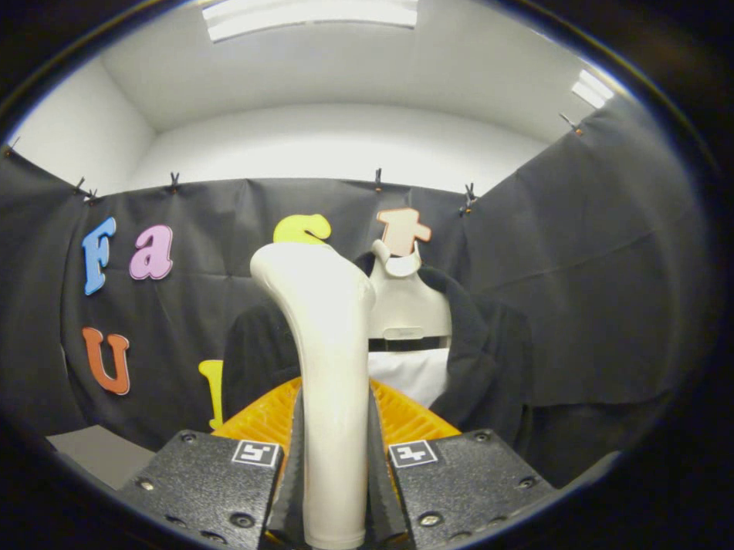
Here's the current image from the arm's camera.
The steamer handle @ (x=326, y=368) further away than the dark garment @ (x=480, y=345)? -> no
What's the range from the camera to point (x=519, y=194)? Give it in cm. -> 57.7cm
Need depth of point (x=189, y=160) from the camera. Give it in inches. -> 30.4in
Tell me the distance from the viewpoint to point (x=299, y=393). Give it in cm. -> 10.8cm
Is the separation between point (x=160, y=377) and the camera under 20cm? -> no
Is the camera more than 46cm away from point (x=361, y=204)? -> yes
